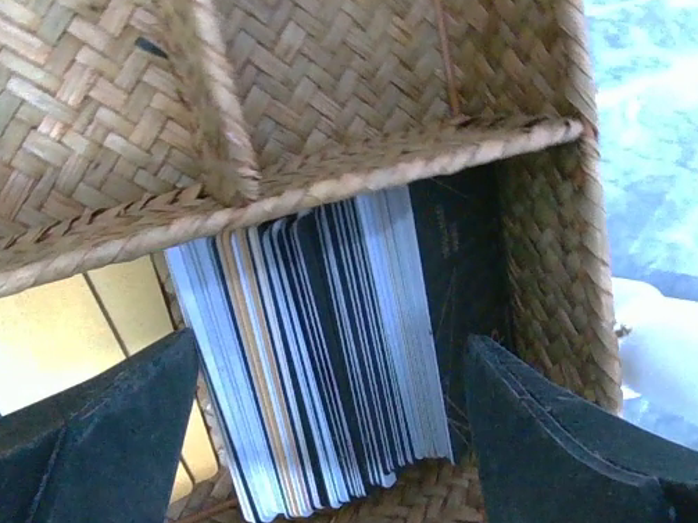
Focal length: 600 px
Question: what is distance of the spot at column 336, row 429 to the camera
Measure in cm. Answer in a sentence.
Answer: Looking through the camera, the spot at column 336, row 429 is about 17.7 cm away.

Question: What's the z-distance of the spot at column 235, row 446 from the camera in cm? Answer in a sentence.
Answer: Measured from the camera, the spot at column 235, row 446 is 16.6 cm away.

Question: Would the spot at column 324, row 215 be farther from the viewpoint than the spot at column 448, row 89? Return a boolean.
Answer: false

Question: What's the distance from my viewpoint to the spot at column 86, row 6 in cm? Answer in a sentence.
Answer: Looking through the camera, the spot at column 86, row 6 is about 15.2 cm away.

